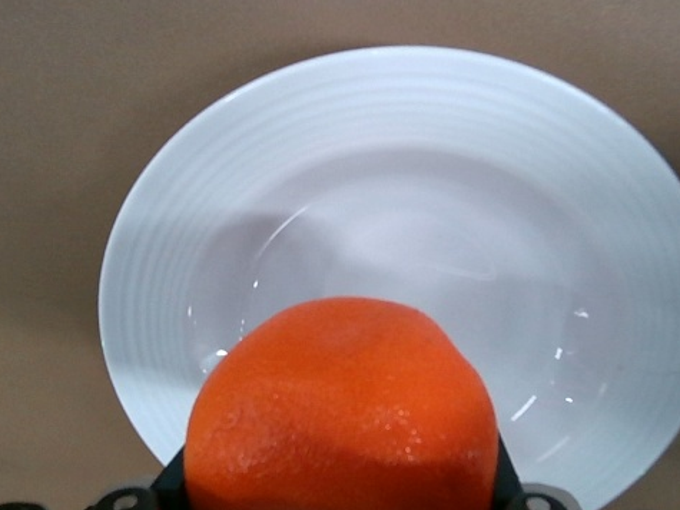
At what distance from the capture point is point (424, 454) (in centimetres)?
10.5

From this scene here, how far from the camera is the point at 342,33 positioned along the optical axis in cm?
18.5

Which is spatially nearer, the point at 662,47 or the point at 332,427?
the point at 332,427

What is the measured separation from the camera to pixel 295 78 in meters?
0.16

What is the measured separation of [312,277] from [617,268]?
11.1 cm

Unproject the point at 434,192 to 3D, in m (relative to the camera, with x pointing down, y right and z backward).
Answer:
(-0.022, 0.033, -0.193)

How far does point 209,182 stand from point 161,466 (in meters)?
0.17

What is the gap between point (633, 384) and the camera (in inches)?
7.95

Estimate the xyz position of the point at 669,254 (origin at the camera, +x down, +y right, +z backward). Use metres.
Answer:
(0.000, 0.109, -0.176)

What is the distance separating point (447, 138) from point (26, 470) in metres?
0.27

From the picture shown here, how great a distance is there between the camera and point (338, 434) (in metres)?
0.11

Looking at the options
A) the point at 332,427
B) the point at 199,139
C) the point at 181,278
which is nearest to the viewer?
the point at 332,427

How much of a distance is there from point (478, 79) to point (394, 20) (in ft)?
0.14

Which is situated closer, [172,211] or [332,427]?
[332,427]

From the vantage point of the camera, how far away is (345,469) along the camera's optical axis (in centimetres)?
10.5

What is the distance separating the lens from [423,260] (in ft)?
0.69

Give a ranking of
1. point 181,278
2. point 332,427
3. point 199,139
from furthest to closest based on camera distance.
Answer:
1. point 181,278
2. point 199,139
3. point 332,427

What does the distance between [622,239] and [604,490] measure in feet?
0.36

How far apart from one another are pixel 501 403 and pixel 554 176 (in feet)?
0.34

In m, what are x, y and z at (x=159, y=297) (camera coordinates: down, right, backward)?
(0.015, -0.064, -0.203)

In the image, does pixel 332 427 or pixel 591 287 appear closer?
pixel 332 427

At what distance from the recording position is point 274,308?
0.22 metres

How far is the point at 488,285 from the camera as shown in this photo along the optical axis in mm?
210
